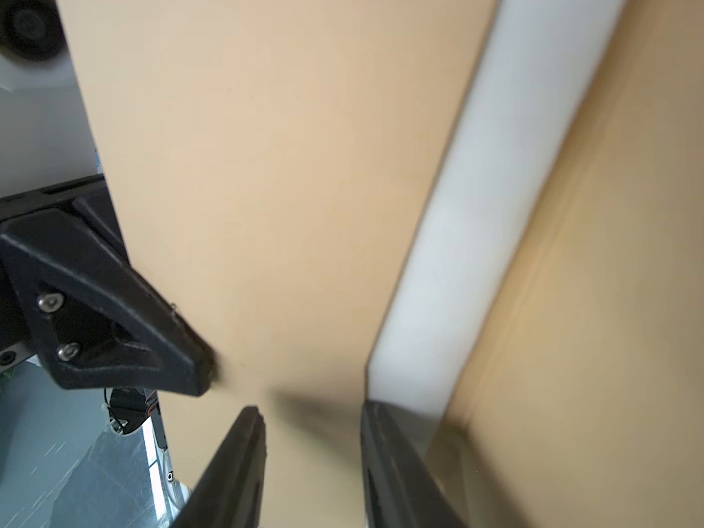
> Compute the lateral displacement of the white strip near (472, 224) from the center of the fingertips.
Right 0.026 meters.
